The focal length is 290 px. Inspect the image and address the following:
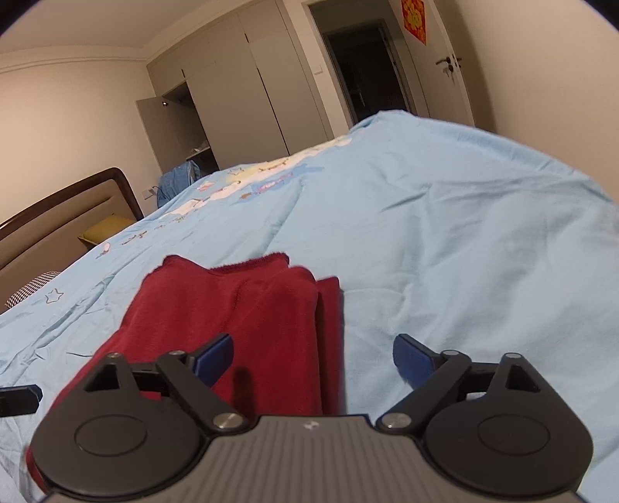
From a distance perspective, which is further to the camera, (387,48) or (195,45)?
(387,48)

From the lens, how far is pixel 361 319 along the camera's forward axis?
191mm

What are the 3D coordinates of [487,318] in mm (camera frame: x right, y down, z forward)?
(100, 29, 141)

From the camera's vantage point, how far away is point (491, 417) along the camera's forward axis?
5.0cm

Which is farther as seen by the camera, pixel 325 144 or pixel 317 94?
pixel 317 94

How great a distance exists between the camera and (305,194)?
1.727 ft

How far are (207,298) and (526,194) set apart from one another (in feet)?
1.077

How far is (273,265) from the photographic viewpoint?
0.267 metres

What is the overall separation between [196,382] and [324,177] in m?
0.569

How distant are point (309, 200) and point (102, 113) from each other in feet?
9.381

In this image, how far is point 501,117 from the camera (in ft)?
5.398

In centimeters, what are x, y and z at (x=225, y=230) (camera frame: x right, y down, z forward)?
(-16.6, -7.2, 53.2)

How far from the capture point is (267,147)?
2.764m

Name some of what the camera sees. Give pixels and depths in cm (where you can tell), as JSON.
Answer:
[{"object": "garment", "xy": [240, 313]}, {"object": "yellow pillow", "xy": [105, 230], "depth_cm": 162.1}, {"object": "headboard", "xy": [66, 217]}]

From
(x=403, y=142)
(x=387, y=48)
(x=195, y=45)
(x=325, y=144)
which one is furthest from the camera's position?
(x=387, y=48)

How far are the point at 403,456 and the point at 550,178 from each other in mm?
362

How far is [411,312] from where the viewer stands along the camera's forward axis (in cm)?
18.2

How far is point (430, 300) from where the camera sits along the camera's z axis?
0.185m
